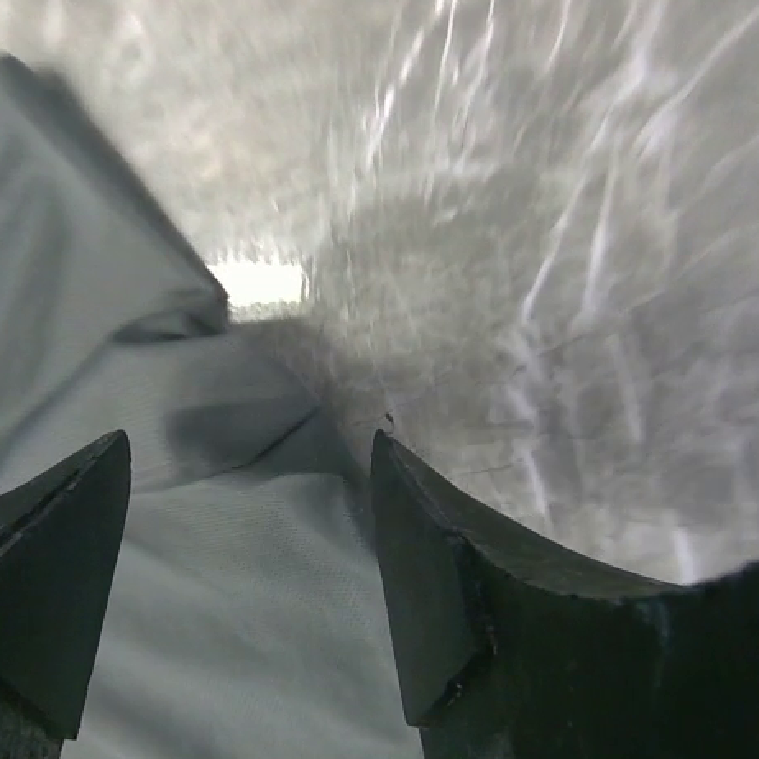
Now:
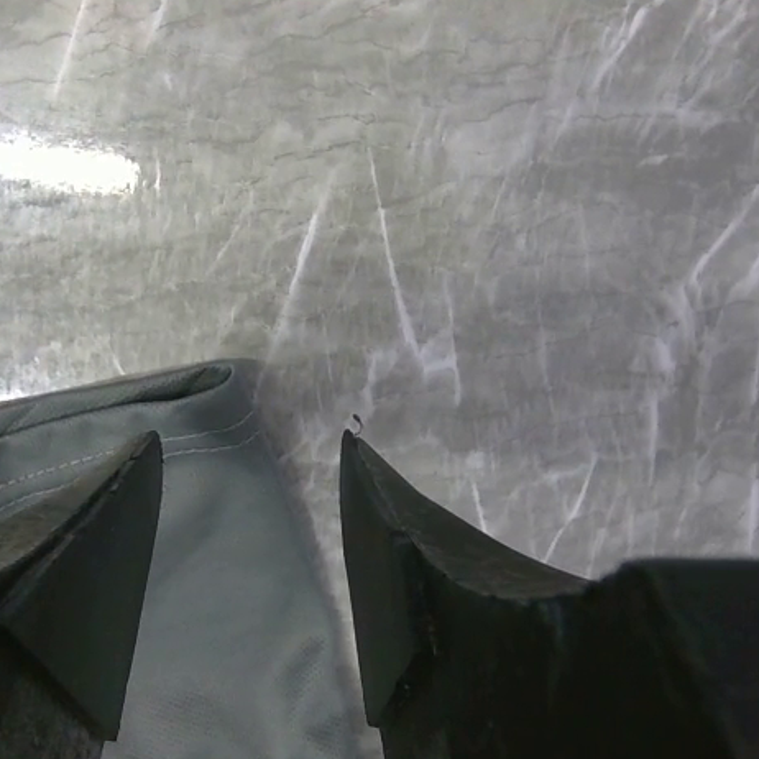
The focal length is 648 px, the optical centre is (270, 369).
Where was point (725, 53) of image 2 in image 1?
[480, 106]
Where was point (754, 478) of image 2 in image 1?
[676, 528]
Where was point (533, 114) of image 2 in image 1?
[321, 200]
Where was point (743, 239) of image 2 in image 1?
[564, 272]
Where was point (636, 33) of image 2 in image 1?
[391, 111]
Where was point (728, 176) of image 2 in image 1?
[526, 215]
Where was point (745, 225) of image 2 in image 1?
[561, 259]
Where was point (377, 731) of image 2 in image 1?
on the gripper
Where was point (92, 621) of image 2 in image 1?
on the gripper
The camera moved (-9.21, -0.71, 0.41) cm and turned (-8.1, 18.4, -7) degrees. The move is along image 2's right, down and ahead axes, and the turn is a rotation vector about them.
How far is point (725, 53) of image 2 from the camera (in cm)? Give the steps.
In image 1: (480, 106)
Lens distortion: small
With the camera's turn undone = (480, 106) rotated by (8.1, -18.4, 7) degrees = (307, 27)
Disparity in x = 307 - 725 = -418 px
Pixels from centre = 307 - 270 = 37 px
Depth = (focal length * move right - pixels from centre * move ahead) / disparity = (648 * (-9.21) - 37 * 0.41) / (-418) = (-5968.08 - 15.17) / (-418) = -5983.25 / (-418) = 14.3 cm
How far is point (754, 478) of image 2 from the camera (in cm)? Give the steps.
In image 1: (676, 528)
Lens distortion: too large to triangulate
Depth: about 17.3 cm
